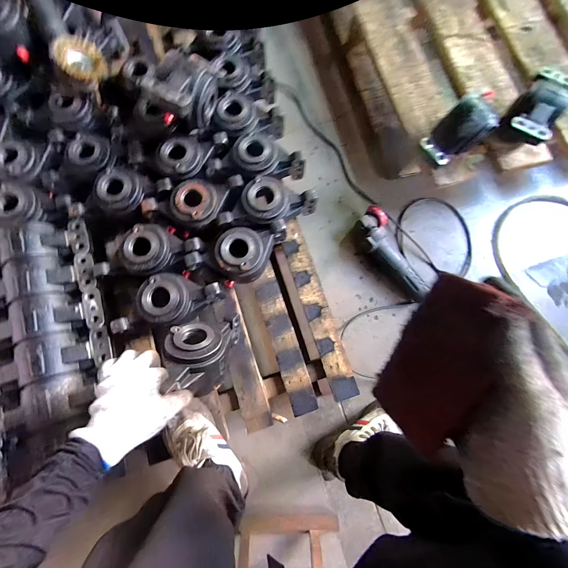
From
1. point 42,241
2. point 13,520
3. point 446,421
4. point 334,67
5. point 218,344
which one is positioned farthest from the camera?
point 334,67

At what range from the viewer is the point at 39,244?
563mm

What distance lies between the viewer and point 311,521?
62.2 centimetres

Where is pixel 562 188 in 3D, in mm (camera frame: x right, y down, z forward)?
(965, -330, 939)

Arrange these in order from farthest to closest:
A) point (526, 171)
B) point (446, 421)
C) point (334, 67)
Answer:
1. point (334, 67)
2. point (526, 171)
3. point (446, 421)

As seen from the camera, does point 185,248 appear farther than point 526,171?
No

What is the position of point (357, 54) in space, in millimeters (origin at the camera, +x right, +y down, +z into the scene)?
(220, -688, 811)

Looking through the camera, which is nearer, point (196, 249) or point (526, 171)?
point (196, 249)

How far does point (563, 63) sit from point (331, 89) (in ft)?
1.877

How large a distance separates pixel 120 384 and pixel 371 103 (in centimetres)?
94.4

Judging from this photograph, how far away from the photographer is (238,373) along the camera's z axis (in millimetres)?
604

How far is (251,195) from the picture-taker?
0.577 meters

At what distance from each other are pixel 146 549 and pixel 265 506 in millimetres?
506

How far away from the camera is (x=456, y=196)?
742 mm

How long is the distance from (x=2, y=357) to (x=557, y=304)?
124.7 cm

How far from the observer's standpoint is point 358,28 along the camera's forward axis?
784mm

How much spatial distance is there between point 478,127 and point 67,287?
3.071 ft

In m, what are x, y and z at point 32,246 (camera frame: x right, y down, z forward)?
(-0.517, -0.078, 0.555)

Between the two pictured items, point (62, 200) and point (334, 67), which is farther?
point (334, 67)

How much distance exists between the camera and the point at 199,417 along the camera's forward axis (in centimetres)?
54.2

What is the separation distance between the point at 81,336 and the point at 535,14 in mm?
1446

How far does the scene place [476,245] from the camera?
742mm

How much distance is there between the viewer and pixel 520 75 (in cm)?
71.0
